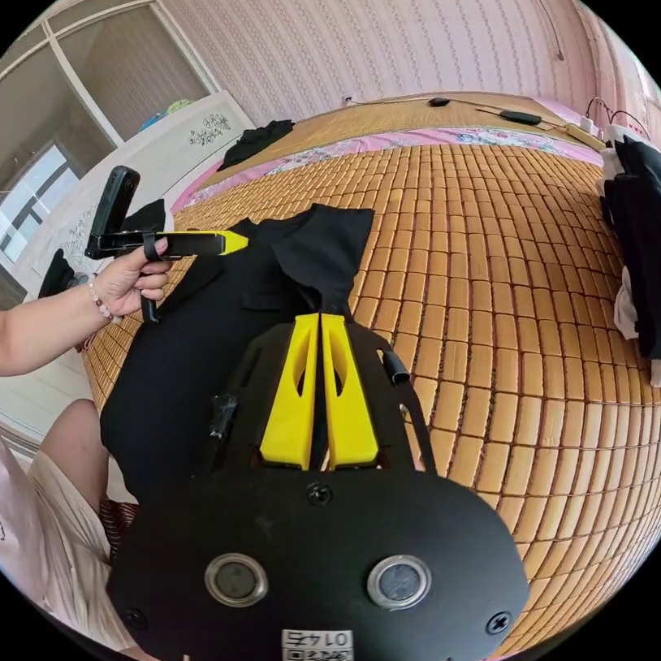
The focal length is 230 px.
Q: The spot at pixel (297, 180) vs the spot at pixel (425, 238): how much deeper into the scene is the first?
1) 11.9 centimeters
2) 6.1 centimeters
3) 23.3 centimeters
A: 3
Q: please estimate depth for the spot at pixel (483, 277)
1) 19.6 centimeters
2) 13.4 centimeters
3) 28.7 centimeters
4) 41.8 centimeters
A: 1
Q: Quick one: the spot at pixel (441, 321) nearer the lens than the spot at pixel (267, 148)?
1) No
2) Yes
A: 2
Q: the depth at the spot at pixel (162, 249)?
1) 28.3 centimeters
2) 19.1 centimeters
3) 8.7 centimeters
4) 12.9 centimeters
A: 2
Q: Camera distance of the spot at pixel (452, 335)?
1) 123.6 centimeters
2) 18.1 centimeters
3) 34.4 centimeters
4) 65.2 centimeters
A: 2
